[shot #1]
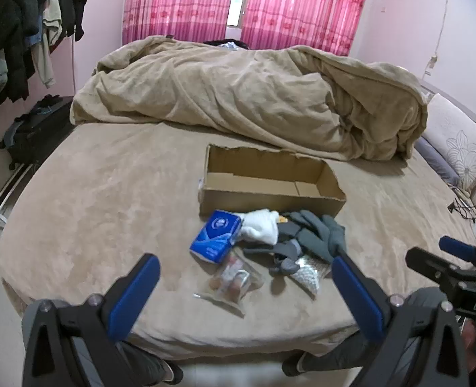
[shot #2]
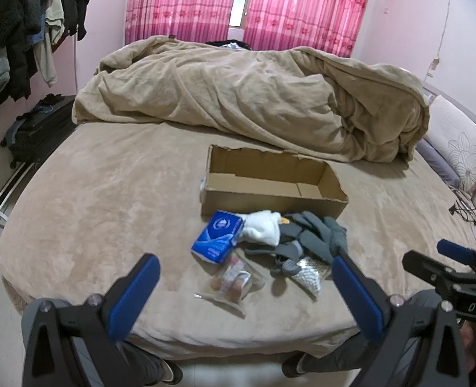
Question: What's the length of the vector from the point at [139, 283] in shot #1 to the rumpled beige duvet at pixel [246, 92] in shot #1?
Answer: 526 millimeters

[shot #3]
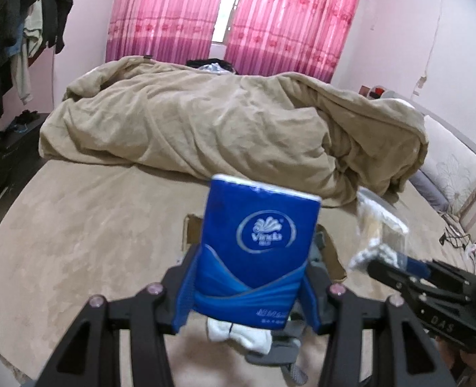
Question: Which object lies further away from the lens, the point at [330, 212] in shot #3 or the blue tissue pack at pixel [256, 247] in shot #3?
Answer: The point at [330, 212] in shot #3

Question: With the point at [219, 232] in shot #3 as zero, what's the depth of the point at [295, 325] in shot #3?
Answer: 130 millimeters

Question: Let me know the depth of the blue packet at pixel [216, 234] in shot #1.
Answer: 278 millimeters

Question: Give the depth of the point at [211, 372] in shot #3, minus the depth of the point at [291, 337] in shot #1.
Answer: -52 millimeters

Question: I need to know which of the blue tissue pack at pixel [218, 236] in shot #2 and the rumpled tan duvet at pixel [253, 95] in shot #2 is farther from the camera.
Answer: The rumpled tan duvet

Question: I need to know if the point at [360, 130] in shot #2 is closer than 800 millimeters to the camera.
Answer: Yes

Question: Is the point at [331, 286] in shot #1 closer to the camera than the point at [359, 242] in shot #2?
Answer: Yes

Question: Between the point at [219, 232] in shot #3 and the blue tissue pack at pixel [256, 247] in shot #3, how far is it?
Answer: 19 millimeters

